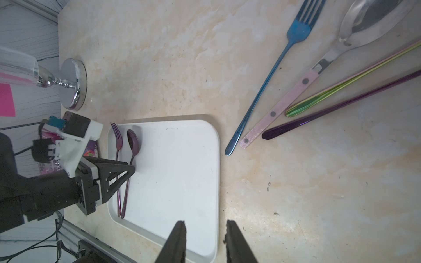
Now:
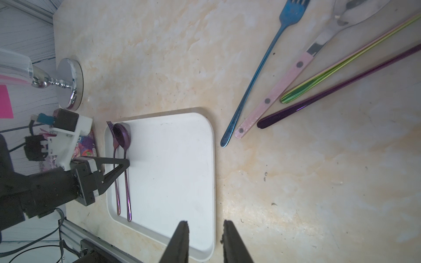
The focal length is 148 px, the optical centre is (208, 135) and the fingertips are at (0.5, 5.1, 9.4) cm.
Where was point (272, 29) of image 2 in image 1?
[279, 45]
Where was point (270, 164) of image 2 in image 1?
[274, 175]
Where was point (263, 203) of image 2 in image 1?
[265, 212]
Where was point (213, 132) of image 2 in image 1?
[219, 140]
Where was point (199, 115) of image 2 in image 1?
[205, 122]
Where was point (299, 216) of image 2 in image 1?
[300, 227]
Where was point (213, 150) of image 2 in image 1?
[218, 157]
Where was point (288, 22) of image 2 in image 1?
[295, 40]
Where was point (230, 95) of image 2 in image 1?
[236, 105]
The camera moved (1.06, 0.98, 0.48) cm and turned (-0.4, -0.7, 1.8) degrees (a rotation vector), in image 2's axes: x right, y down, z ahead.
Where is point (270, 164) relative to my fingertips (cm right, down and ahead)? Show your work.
Match in image 1: (274, 175)
Lens distortion: small
Without the rotation = (274, 175) rotated by (0.4, 0.7, -1.8) degrees = (277, 172)
Disparity in y = 172 - 164 = 8 px, too small to triangulate
Depth: about 18.5 cm
Right of the camera = (x - centre x) * depth / focal length = (270 - 208) * 18.5 / 148 = 7.8 cm
Down from the camera = (y - centre y) * depth / focal length = (164 - 135) * 18.5 / 148 = 3.6 cm
Offset = (right, down, depth) - fingertips = (7.8, 3.6, 18.5) - (0.5, 5.1, 9.4) = (7.3, -1.5, 9.1) cm
Between the fingers? no
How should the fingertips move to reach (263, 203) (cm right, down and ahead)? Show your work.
Match in image 1: (265, 212)
Lens distortion: small
Without the rotation = (265, 212) rotated by (0.4, 0.7, -1.8) degrees = (269, 209)
Disparity in x = 269 - 263 = 6 px, too small to triangulate
Depth: about 19.2 cm
Right of the camera: about 7.1 cm
Down from the camera: about 8.3 cm
Offset = (right, down, depth) - fingertips = (7.1, 8.3, 19.2) - (0.5, 5.1, 9.4) = (6.6, 3.2, 9.8) cm
Between the fingers? no
